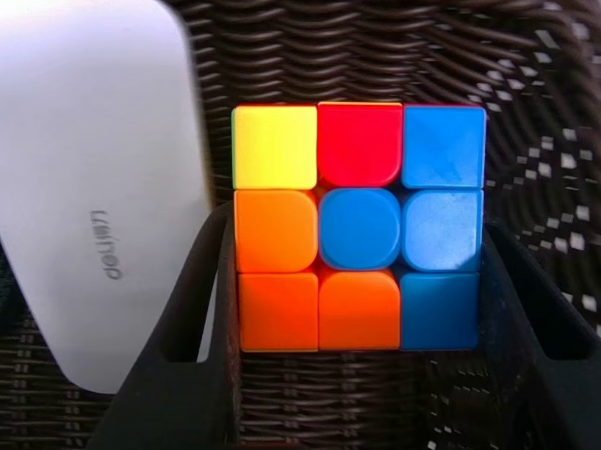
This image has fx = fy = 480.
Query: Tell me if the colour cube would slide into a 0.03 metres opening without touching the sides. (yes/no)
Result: No.
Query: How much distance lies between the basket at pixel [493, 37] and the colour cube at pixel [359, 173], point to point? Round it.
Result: 0.06 metres.
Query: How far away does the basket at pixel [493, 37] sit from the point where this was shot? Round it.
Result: 0.14 metres.
